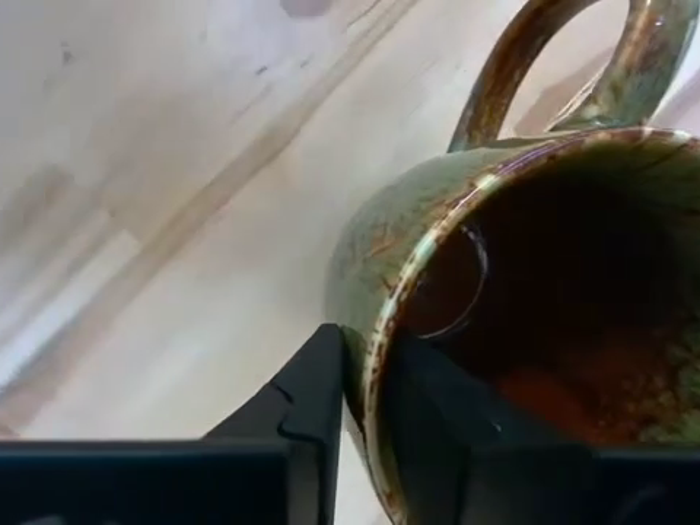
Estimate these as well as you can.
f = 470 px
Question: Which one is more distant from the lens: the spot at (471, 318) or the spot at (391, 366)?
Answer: the spot at (471, 318)

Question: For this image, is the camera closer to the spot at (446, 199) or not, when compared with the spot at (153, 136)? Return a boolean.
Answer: true

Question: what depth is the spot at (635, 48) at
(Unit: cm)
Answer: 10.0 cm

